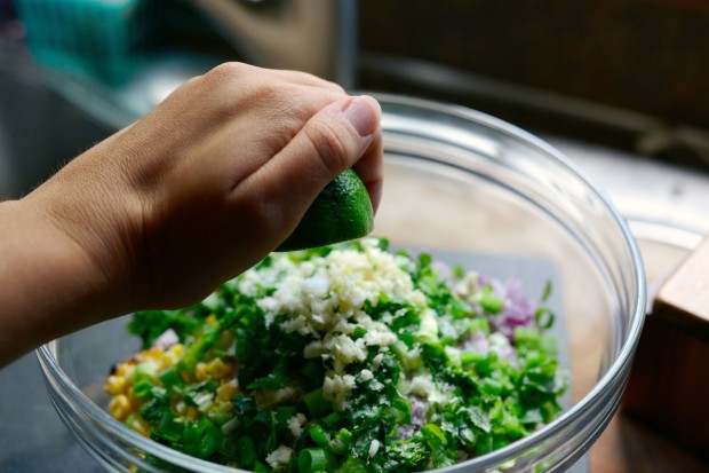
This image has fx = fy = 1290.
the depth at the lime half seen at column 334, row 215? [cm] around 57.0 centimeters
